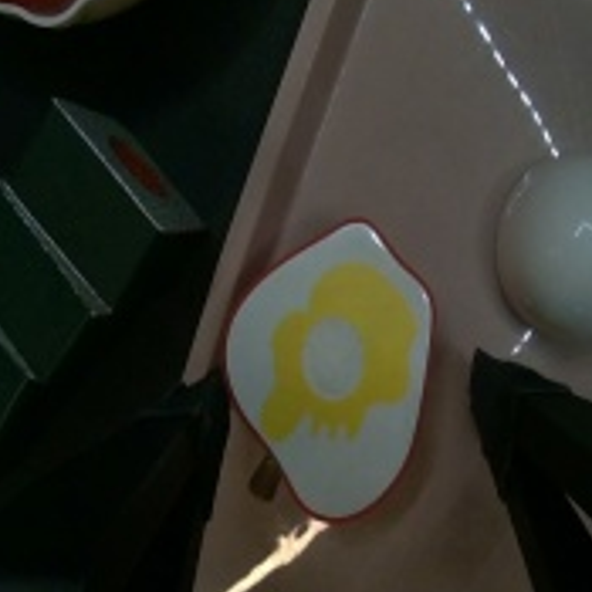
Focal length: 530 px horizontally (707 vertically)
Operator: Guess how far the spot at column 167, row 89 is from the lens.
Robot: Roughly 0.173 metres.
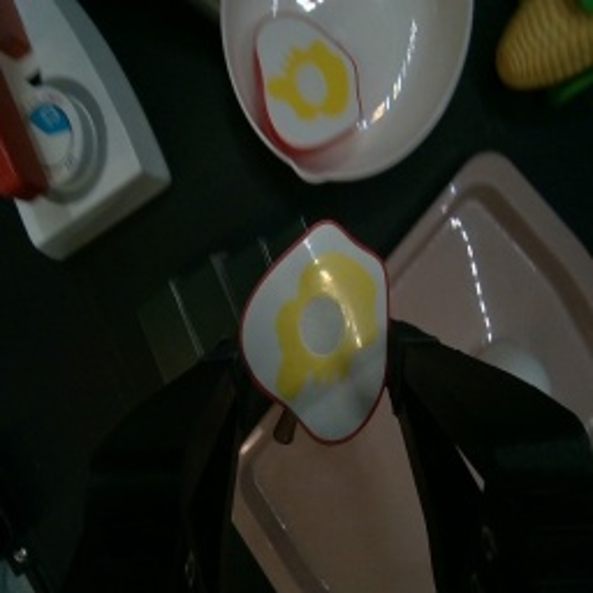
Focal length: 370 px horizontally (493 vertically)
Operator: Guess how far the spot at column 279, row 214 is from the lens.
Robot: Roughly 0.203 metres.
